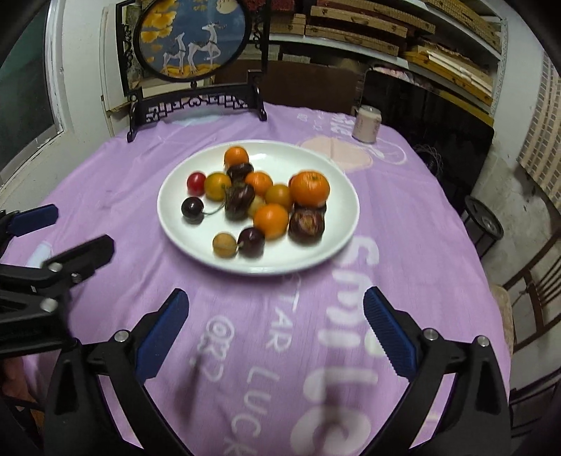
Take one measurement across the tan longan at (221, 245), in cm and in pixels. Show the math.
Real size ≈ 2.4 cm
Endpoints: (212, 245), (236, 245)
Size in the image = 236 − 212 = 24 px
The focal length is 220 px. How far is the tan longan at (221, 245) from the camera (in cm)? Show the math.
Depth = focal length × real size / size in the image = 220 × 2.4 / 24 = 22.0 cm
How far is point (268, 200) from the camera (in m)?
0.255
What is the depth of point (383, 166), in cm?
39.6
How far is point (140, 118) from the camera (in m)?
0.467
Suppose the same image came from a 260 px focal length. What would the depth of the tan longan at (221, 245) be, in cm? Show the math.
Depth = focal length × real size / size in the image = 260 × 2.4 / 24 = 26.0 cm
